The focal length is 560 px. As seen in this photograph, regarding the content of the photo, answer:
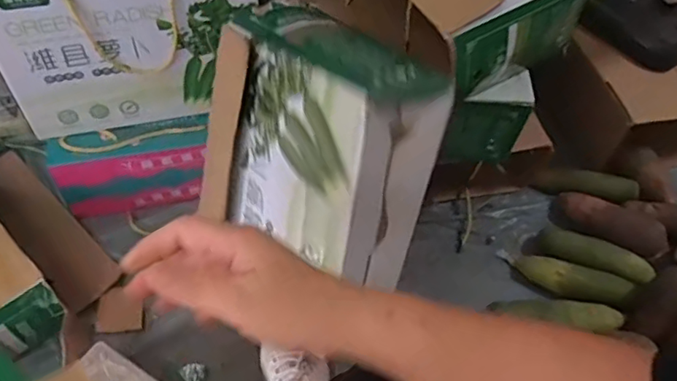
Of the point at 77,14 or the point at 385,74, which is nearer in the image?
the point at 385,74

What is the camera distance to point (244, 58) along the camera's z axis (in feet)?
2.193

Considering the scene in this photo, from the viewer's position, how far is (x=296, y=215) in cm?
66.2

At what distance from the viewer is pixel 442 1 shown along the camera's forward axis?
0.665 m

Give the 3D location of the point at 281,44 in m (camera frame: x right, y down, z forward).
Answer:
(-0.064, -0.164, 0.634)

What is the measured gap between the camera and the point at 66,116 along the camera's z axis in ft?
2.778

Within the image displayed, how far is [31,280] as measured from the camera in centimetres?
73.0

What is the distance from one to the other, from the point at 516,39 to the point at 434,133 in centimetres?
19.4

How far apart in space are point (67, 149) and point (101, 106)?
82mm

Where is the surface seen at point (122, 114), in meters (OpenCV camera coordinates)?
(-0.331, -0.117, 0.864)

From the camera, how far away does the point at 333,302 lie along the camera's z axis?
0.303 metres

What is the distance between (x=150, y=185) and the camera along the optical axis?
2.997ft

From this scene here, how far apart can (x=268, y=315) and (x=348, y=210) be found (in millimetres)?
304

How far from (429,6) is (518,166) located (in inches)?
19.08

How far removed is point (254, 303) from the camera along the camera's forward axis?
30.0 cm

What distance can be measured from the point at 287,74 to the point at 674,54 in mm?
801

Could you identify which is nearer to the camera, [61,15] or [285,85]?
[285,85]

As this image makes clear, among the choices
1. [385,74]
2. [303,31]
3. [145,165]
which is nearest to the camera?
[385,74]

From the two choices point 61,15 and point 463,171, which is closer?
point 61,15

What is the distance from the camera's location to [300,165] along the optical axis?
0.633 metres

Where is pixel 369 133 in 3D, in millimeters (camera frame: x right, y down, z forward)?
(31, -56, 555)

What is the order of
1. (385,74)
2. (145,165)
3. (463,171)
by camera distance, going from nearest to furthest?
1. (385,74)
2. (145,165)
3. (463,171)

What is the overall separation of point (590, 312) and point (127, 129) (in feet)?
2.548
